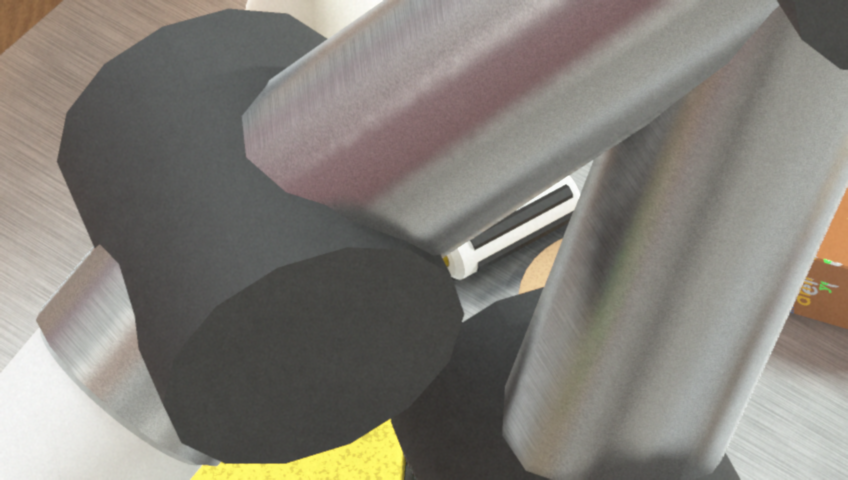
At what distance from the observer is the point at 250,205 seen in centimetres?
117.7

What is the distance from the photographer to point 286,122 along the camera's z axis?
1.183m

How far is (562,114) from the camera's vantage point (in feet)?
3.747

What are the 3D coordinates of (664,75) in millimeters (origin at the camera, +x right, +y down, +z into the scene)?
(76, -52, 1132)

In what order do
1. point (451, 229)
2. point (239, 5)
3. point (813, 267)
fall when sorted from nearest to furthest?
point (451, 229)
point (813, 267)
point (239, 5)

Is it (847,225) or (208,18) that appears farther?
(847,225)

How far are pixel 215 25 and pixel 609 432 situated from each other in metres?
0.196

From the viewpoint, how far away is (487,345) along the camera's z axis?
1.309 meters

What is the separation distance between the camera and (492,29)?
113.7 centimetres

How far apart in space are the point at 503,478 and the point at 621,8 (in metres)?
0.230

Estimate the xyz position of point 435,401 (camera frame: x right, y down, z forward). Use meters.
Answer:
(0.004, 0.059, 1.315)

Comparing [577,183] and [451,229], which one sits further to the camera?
[577,183]

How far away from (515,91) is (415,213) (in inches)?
2.38

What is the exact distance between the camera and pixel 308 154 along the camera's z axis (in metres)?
1.176

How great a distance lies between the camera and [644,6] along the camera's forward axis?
43.84 inches

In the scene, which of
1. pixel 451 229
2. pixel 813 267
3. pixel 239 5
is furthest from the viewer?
pixel 239 5

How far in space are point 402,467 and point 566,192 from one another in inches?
6.76

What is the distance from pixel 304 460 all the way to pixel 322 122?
13.98 inches

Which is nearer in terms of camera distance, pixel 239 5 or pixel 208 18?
pixel 208 18

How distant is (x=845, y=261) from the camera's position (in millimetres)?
1569

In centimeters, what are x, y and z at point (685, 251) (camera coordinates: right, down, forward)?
(8.7, 0.4, 118.5)

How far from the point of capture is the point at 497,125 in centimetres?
114.7

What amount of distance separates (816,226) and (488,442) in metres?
0.166
